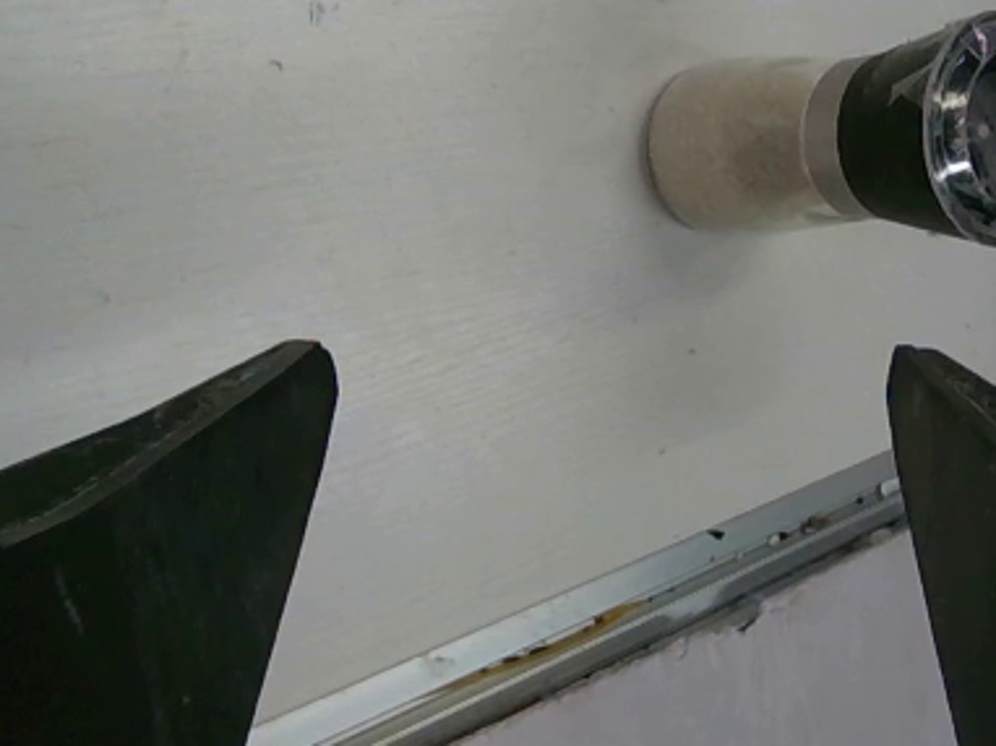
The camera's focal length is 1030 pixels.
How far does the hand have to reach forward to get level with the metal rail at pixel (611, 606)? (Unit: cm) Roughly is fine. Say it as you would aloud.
five centimetres
